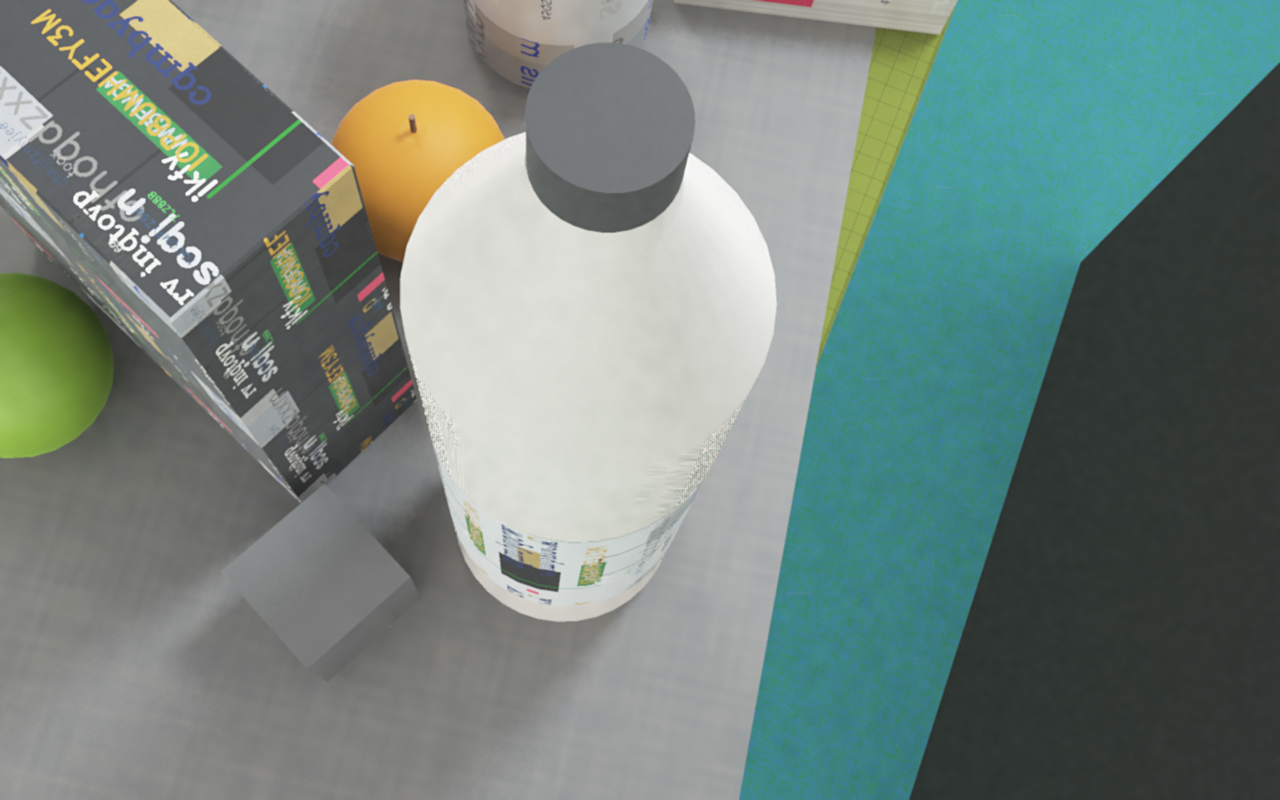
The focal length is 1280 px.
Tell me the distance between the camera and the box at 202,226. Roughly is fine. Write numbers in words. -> thirty-three centimetres
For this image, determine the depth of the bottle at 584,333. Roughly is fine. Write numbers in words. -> twenty-six centimetres
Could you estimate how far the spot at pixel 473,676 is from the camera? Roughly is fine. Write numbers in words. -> fifty centimetres
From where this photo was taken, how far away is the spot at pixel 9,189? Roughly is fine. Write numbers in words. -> thirty-nine centimetres
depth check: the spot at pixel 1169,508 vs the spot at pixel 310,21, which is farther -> the spot at pixel 1169,508
